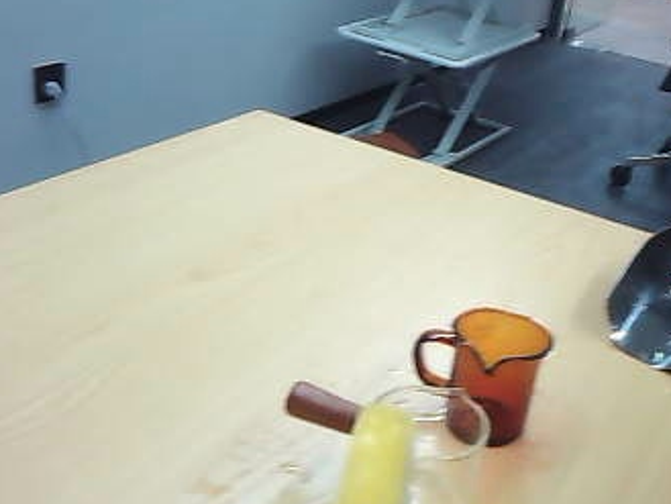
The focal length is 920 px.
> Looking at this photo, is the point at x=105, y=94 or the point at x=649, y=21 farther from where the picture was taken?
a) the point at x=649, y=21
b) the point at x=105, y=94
a
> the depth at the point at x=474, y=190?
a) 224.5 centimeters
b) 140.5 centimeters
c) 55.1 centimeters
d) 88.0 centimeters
d
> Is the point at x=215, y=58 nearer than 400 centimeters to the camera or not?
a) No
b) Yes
b
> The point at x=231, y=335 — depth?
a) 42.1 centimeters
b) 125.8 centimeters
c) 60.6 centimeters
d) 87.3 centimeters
c
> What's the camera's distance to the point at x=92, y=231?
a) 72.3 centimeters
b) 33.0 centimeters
a
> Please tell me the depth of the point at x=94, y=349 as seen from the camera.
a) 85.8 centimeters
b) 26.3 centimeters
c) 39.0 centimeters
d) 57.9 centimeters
d
